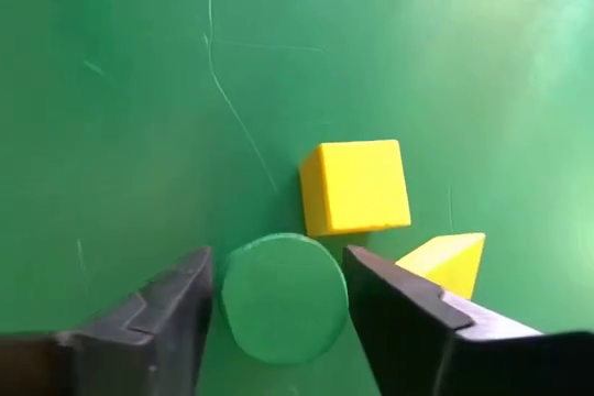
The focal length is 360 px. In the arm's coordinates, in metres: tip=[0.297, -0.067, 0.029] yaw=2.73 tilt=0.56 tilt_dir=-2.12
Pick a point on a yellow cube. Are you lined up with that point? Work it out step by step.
Yellow cube: at (354, 184)
Spot straight below the gripper: (285, 261)
Gap right in the image ≈ 0.026 m
Gap up in the image ≈ 0.026 m
Image right, in the arm's axes = (cos(yaw), sin(yaw)) = (cos(2.73), sin(2.73)) = (-0.916, 0.400)
Image up, in the arm's axes = (-sin(yaw), cos(yaw)) = (-0.400, -0.916)
Move = gap right × image right + gap up × image up = 0.026 × (-0.916, 0.400) + 0.026 × (-0.400, -0.916) = (-0.034, -0.013) m
Target = tip + move = (0.297, -0.067) + (-0.034, -0.013) = (0.263, -0.080) m
Length of the move = √((-0.034)² + (-0.013)²) = 0.036 m
Lined up (within 0.02 m)? 0.036 ≥ 0.02, so no
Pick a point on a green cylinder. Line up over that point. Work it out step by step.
Green cylinder: at (283, 296)
Spot straight below the gripper: (285, 261)
Gap right in the image ≈ -0.005 m
Gap up in the image ≈ -0.009 m
Image right, in the arm's axes = (cos(yaw), sin(yaw)) = (cos(2.73), sin(2.73)) = (-0.916, 0.400)
Image up, in the arm's axes = (-sin(yaw), cos(yaw)) = (-0.400, -0.916)
Move = gap right × image right + gap up × image up = -0.005 × (-0.916, 0.400) + (-0.009) × (-0.400, -0.916) = (0.008, 0.006) m
Target = tip + move = (0.297, -0.067) + (0.008, 0.006) = (0.305, -0.061) m
Length of the move = √(0.008² + 0.006²) = 0.010 m
Lined up before the move (within 0.02 m)? 0.010 < 0.02, so yes
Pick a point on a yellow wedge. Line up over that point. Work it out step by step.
Yellow wedge: at (446, 262)
Spot straight below the gripper: (285, 261)
Gap right in the image ≈ 0.061 m
Gap up in the image ≈ 0.000 m
Image right, in the arm's axes = (cos(yaw), sin(yaw)) = (cos(2.73), sin(2.73)) = (-0.916, 0.400)
Image up, in the arm's axes = (-sin(yaw), cos(yaw)) = (-0.400, -0.916)
Move = gap right × image right + gap up × image up = 0.061 × (-0.916, 0.400) + 0.000 × (-0.400, -0.916) = (-0.056, 0.024) m
Target = tip + move = (0.297, -0.067) + (-0.056, 0.024) = (0.241, -0.043) m
Length of the move = √((-0.056)² + 0.024²) = 0.061 m
Lined up before the move (within 0.02 m)? 0.061 ≥ 0.02, so no
